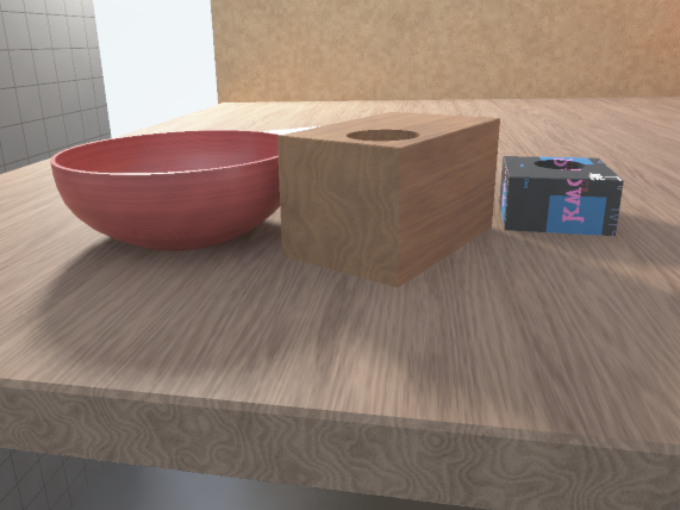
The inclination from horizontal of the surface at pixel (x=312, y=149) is 90 deg.
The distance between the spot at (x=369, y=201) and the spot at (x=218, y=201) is 7 centimetres.
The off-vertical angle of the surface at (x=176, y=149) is 8 deg.
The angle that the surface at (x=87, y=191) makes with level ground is 84 deg.
